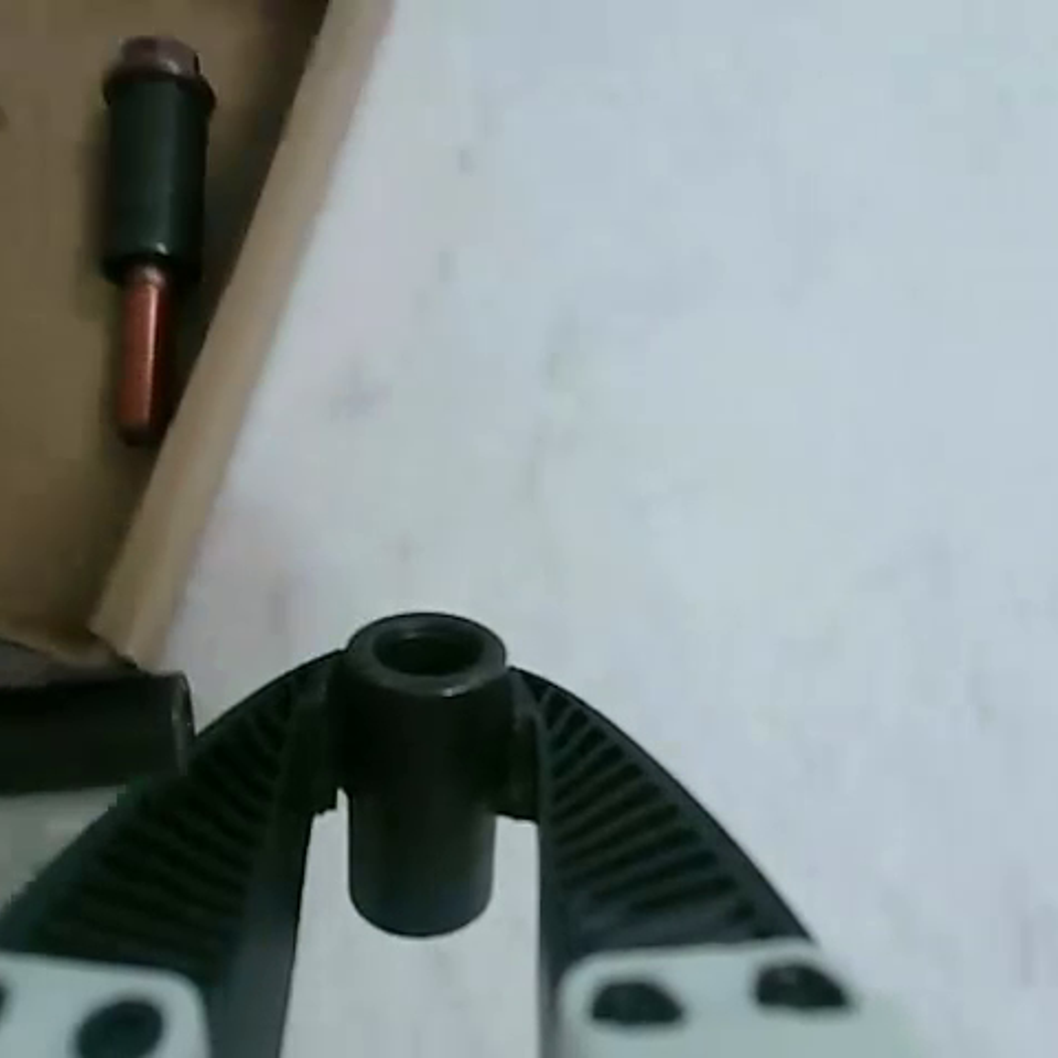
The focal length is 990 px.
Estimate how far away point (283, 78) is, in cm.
19.8
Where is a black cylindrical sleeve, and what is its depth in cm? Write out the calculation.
Pixel: (424, 772)
Edges: (435, 613), (435, 935)
Span in the image = 935 - 613 = 322 px
Actual span ≈ 4.1 cm
Distance from the camera = focal length · actual span / span in the image = 990 · 4.1 / 322 = 12.6 cm
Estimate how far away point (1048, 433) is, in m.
0.20
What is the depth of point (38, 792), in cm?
16.4
